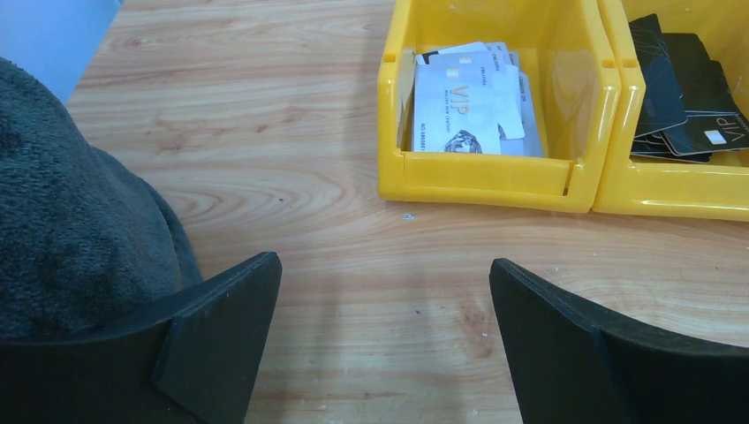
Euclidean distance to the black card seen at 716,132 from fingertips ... 234mm
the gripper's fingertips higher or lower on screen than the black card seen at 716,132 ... lower
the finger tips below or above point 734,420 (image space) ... above
